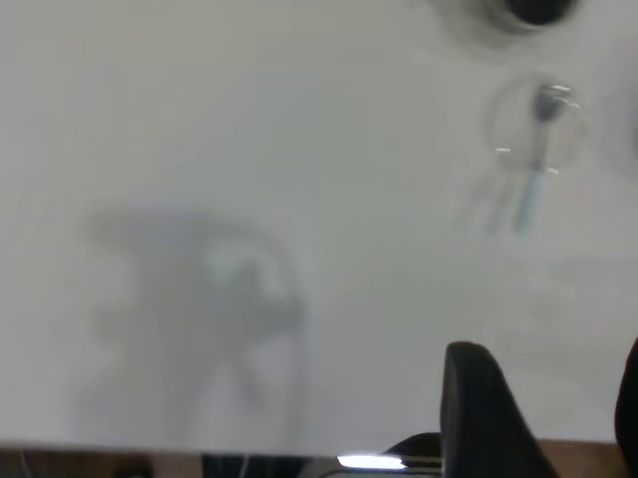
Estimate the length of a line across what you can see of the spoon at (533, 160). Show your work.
Real size ≈ 12.8 cm
Opposite edges: (515, 221), (556, 84)
Size in pixels = √((556 - 515)² + (221 - 84)²) = 143 px
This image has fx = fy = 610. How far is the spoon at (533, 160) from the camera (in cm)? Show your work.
Distance from the camera = focal length × real size / size in pixels = 610 × 12.8 / 143 = 54.6 cm
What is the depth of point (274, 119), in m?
0.52
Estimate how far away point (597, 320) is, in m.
0.56
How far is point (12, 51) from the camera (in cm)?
48.4
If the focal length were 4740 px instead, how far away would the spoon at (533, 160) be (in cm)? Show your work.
Distance from the camera = focal length × real size / size in pixels = 4740 × 12.8 / 143 = 424.3 cm
